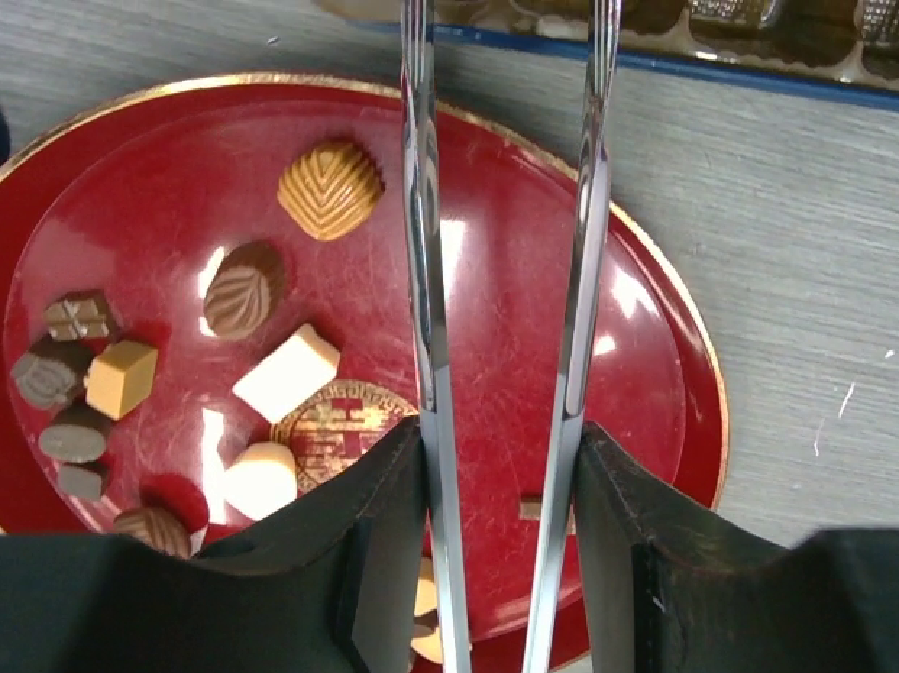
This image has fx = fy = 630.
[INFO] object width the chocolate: 32 mm
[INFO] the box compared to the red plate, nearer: The box
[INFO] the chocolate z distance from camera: 193 mm
